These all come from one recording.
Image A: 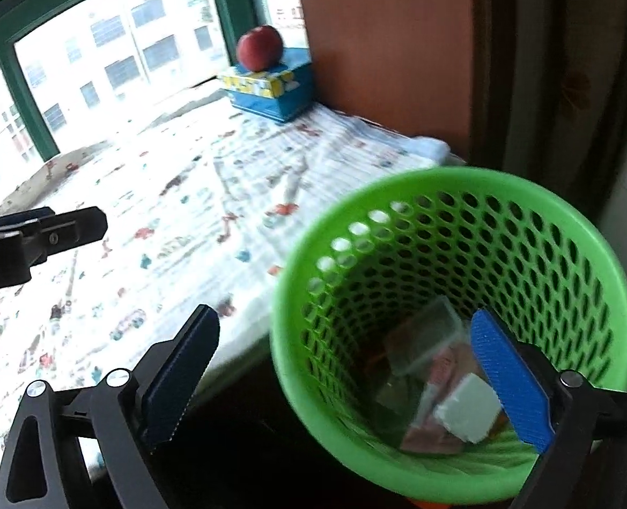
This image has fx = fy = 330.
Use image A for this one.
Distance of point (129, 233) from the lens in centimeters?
43.4
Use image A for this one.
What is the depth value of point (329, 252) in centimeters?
27.5
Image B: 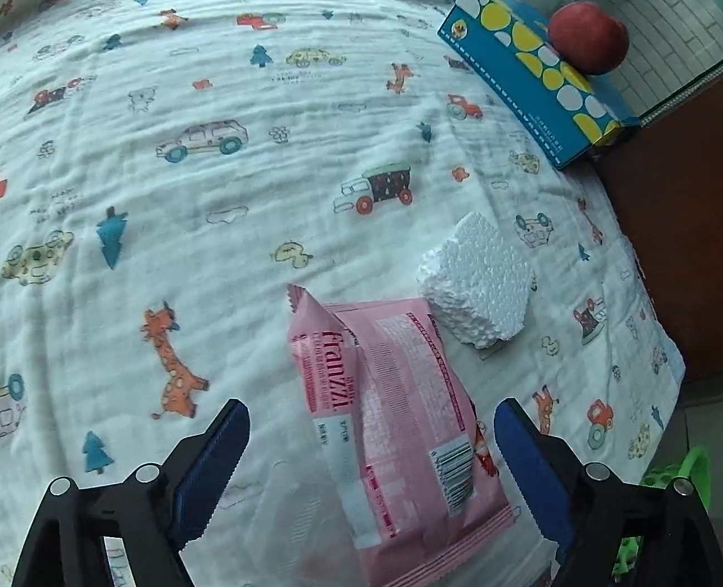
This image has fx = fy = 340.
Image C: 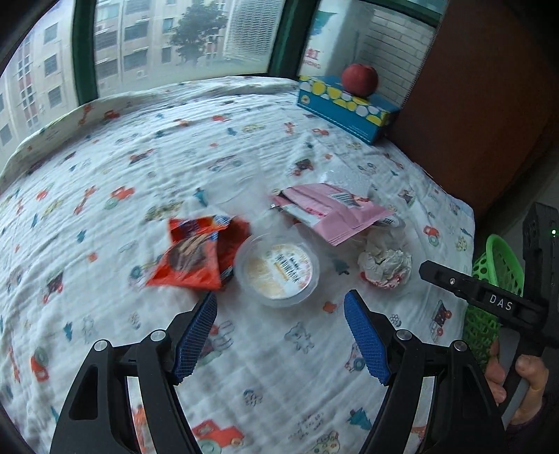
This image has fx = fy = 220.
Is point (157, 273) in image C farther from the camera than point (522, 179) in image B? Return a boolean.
False
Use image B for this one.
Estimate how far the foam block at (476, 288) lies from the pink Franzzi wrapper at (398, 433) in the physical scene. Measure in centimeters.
8.6
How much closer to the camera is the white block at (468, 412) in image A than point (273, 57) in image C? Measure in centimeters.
26.6
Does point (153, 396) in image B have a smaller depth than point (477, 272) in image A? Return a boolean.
True
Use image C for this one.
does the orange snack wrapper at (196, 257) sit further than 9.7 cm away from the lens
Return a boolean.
True
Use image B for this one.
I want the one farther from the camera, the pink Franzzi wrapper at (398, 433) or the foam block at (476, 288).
foam block
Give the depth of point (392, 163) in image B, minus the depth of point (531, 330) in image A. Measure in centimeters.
-9.2
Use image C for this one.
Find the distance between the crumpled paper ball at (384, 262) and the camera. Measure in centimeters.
17.8
